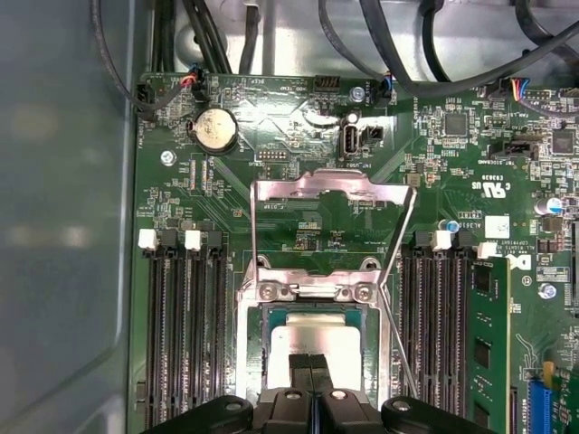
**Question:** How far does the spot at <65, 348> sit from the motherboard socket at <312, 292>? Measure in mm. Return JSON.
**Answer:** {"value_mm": 103}

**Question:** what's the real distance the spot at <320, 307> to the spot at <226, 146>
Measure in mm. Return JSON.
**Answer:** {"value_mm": 91}

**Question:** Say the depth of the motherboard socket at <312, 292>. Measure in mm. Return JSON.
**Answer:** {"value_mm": 173}

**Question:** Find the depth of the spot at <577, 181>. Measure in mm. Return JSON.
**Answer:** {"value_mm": 186}

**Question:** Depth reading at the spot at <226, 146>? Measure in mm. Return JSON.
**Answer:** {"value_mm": 174}

